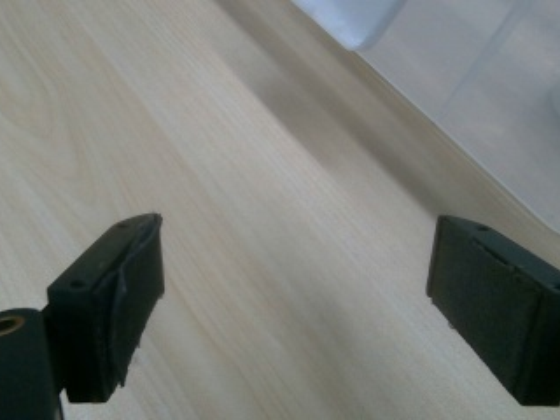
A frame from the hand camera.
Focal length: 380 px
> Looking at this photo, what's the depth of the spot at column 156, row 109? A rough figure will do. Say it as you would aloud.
one hundred eighty-nine millimetres
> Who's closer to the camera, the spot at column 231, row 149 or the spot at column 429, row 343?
the spot at column 429, row 343
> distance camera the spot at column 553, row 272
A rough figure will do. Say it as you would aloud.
seventy-two millimetres
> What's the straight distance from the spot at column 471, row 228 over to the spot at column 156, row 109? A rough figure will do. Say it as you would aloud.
one hundred fifty-five millimetres
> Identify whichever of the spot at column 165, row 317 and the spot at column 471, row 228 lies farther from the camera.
the spot at column 165, row 317
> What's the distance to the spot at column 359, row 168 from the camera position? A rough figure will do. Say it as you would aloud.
one hundred eighty millimetres
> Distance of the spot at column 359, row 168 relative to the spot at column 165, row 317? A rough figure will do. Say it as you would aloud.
one hundred ten millimetres
